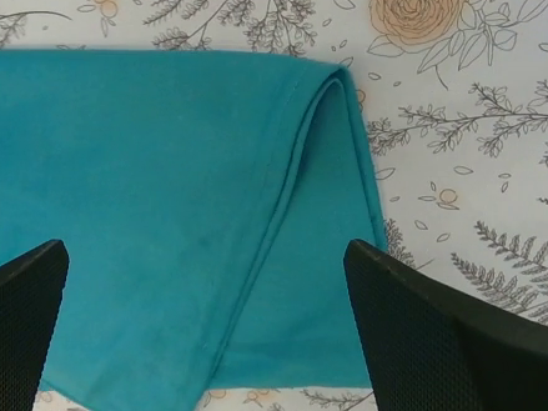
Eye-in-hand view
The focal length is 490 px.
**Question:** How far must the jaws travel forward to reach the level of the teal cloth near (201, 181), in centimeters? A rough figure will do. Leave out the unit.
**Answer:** 9

